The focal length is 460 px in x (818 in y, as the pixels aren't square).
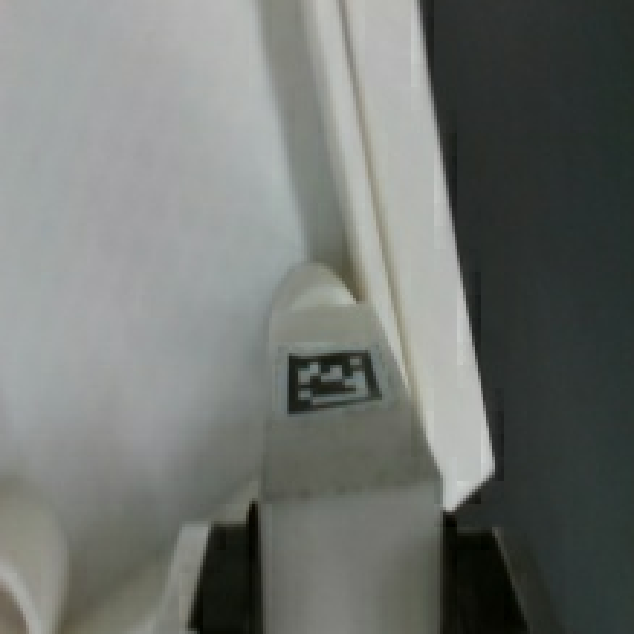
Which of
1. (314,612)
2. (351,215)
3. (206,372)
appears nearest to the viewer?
(314,612)

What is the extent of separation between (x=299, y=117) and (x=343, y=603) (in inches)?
4.18

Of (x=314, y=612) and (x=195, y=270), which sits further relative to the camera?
(x=195, y=270)

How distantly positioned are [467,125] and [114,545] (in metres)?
0.156

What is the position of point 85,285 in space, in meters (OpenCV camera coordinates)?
(-0.078, -0.006, 0.155)

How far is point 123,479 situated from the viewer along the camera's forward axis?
16.5cm

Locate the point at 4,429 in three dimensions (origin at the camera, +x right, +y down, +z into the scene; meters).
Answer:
(-0.106, 0.022, 0.157)

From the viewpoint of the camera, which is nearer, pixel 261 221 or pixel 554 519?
pixel 261 221

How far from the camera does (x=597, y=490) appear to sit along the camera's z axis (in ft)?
0.661

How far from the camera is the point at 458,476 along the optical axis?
15.6 centimetres

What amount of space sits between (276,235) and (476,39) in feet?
0.275

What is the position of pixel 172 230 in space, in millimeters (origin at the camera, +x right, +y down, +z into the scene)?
(-49, -17, 157)

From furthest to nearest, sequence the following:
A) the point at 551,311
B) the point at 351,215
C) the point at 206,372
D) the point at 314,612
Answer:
the point at 551,311 > the point at 206,372 > the point at 351,215 > the point at 314,612

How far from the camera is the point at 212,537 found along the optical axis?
0.264 feet

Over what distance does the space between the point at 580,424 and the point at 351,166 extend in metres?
0.128

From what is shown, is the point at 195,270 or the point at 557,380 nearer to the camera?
the point at 195,270

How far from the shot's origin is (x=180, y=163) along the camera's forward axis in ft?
0.508

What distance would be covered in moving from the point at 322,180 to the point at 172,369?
6.5 cm

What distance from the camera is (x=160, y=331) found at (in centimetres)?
16.1

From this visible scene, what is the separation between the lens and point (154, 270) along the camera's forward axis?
158 millimetres

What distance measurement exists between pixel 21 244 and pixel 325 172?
10.1cm

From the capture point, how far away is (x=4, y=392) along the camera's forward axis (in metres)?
0.155

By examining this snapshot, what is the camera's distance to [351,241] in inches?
6.15
